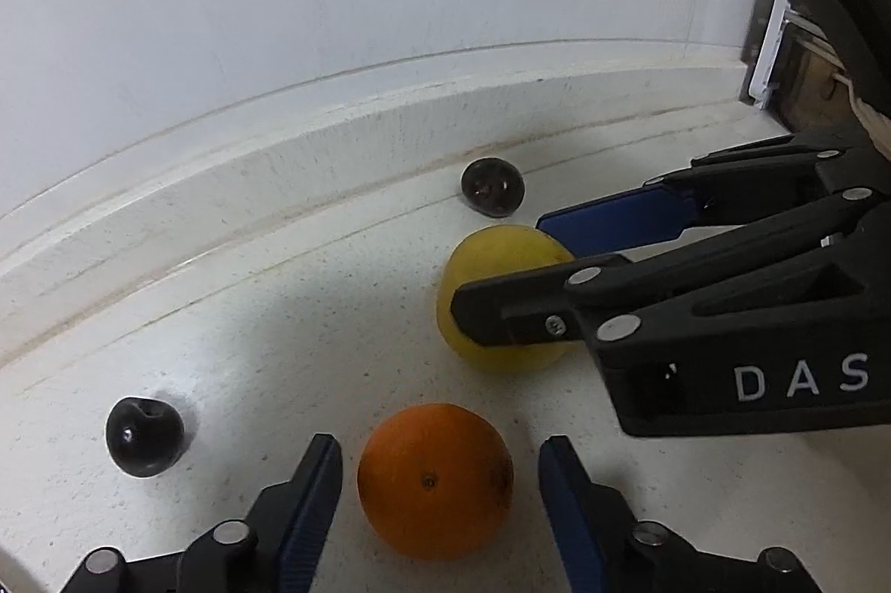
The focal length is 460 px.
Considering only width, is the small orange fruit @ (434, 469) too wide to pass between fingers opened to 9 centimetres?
No
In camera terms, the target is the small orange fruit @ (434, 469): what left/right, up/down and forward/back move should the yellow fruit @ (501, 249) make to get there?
Left by 2.0 centimetres, down by 5.7 centimetres, back by 3.3 centimetres
